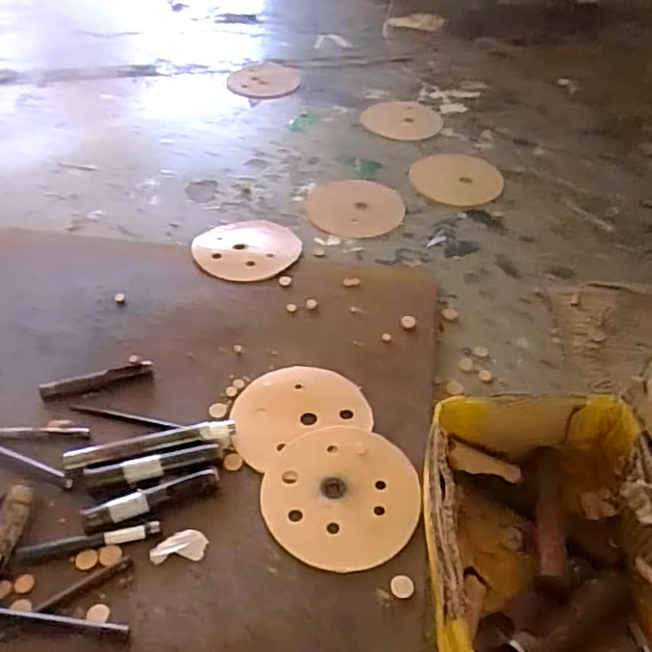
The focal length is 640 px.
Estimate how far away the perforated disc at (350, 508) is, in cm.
44.3
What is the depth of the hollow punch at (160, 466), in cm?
45.0
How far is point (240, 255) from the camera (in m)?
0.649
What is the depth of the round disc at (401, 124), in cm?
86.0
